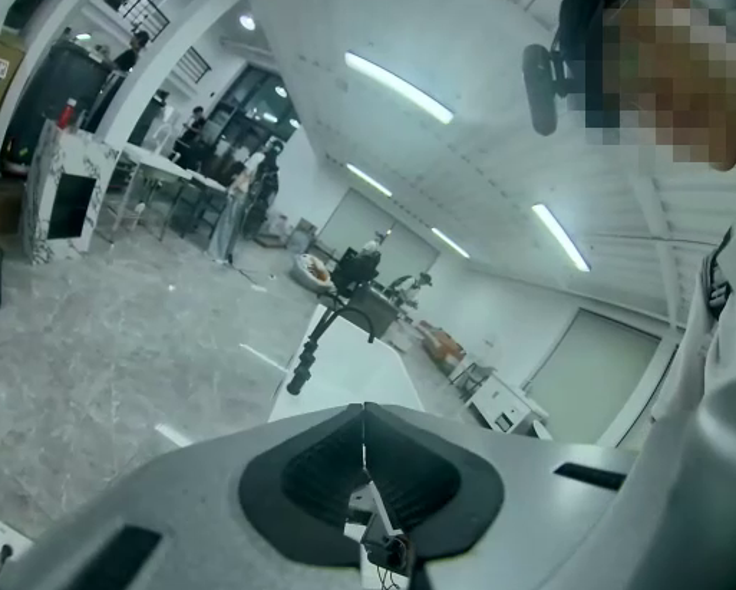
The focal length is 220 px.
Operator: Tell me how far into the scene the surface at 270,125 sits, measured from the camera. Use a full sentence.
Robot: From where the picture was taken, the surface at 270,125 is about 5315 mm away.
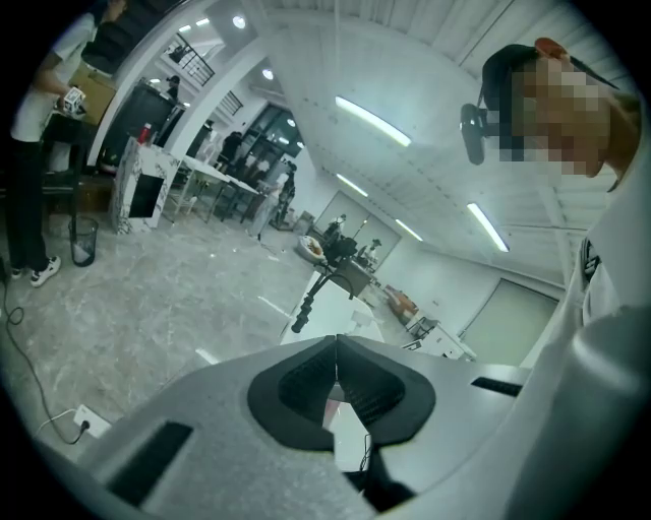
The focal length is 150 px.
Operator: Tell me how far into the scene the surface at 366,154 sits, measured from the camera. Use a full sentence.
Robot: From where the picture was taken, the surface at 366,154 is about 3061 mm away.
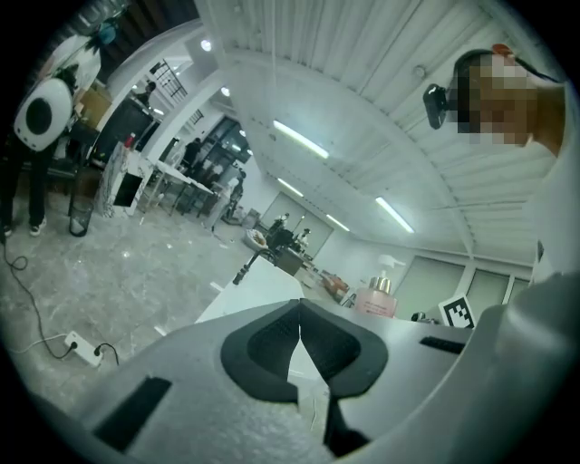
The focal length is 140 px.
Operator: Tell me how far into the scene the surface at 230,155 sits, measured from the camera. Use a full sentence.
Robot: From where the picture was taken, the surface at 230,155 is about 6413 mm away.
